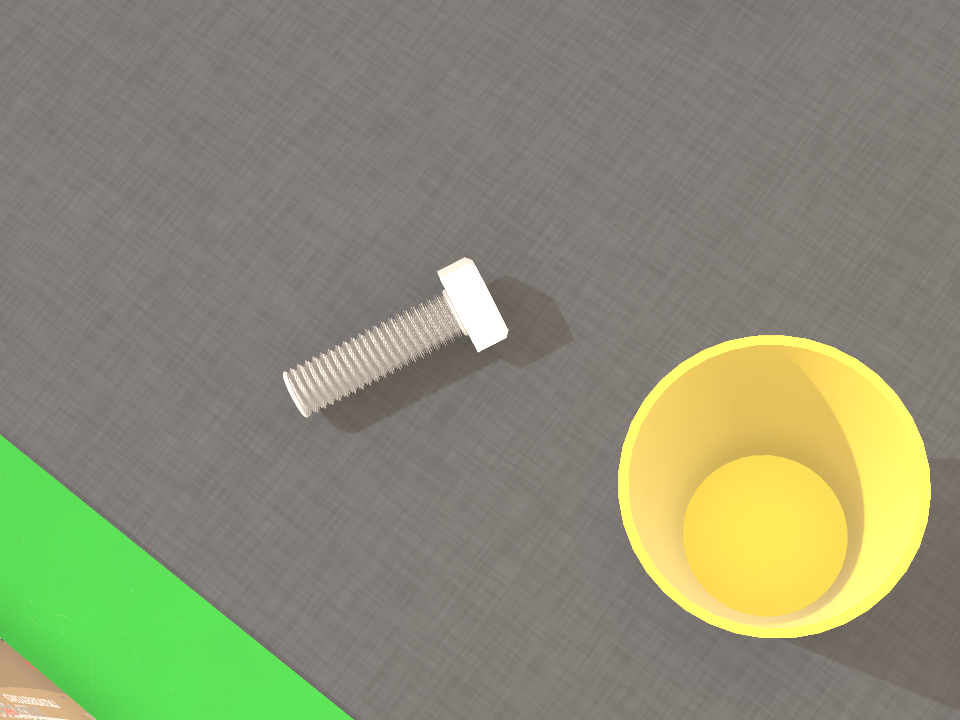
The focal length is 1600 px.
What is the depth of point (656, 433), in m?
0.505
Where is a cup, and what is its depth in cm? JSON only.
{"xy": [774, 486], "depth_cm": 57.7}
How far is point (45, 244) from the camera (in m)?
0.650
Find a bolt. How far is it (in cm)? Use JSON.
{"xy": [401, 340], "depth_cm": 59.2}
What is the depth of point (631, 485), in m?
0.488
